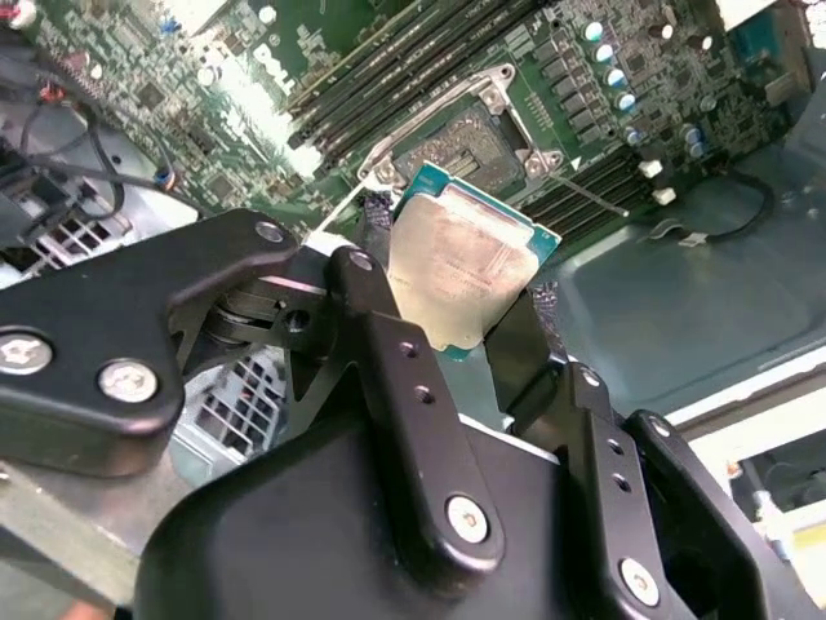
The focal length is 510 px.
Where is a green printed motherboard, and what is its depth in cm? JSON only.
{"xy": [282, 102], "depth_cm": 27.6}
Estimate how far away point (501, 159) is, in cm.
29.0
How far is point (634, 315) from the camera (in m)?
0.263
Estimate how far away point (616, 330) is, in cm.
26.3
